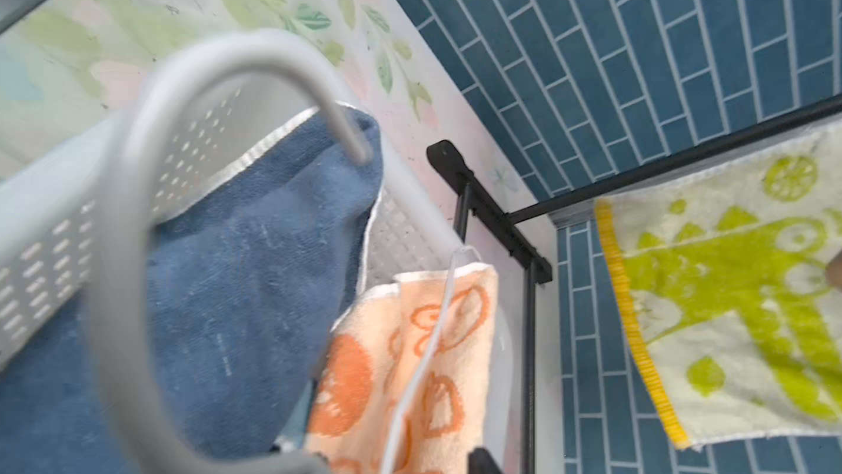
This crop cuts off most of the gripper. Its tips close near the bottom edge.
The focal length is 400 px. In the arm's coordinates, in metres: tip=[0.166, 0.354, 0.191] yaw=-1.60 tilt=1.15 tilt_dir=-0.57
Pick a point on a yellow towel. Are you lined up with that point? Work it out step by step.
Yellow towel: at (388, 317)
Where the gripper would land if lowered vertically: (132, 448)
Gap right in the image ≈ 0.080 m
Gap up in the image ≈ 0.062 m
Image right, in the arm's axes = (cos(yaw), sin(yaw)) = (cos(-1.60), sin(-1.60)) = (-0.029, -1.000)
Image up, in the arm's axes = (-sin(yaw), cos(yaw)) = (1.000, -0.029)
Move = gap right · image right + gap up · image up = 0.080 · (-0.029, -1.000) + 0.062 · (1.000, -0.029) = (0.060, -0.082) m
Goal = tip + move = (0.166, 0.354) + (0.060, -0.082) = (0.226, 0.272) m
Length of the move = √(0.060² + (-0.082)²) = 0.102 m
Lined up (within 0.02 m)? 0.102 ≥ 0.02, so no
